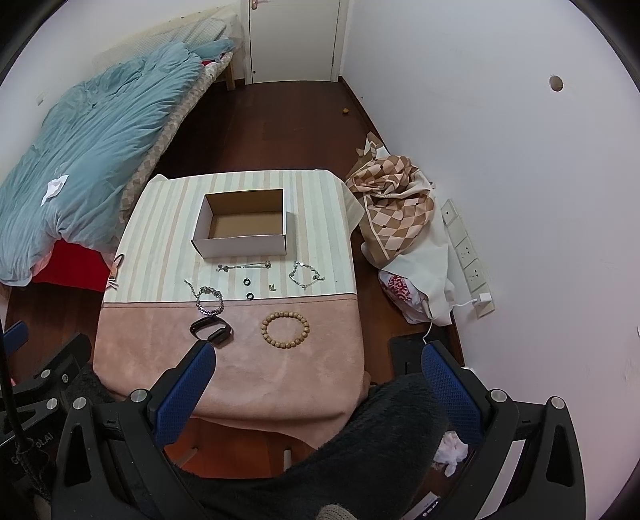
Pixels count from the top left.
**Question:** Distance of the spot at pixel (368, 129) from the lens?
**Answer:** ~1504 millimeters

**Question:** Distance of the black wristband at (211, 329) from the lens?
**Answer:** ~413 millimeters

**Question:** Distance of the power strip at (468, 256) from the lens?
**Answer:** ~736 millimeters

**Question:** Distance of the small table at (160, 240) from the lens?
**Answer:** ~490 millimeters

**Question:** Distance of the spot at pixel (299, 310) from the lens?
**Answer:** ~445 millimeters

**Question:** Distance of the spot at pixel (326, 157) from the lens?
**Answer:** ~1331 millimeters

